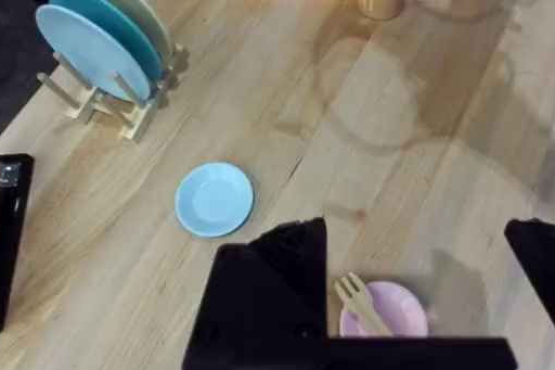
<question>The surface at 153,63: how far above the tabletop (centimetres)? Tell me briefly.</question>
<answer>It's 6.1cm up.</answer>
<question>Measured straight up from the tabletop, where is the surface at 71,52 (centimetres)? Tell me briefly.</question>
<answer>Its height is 6.8cm.</answer>
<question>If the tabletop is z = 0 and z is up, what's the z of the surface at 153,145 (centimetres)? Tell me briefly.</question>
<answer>It's 0.0cm up.</answer>
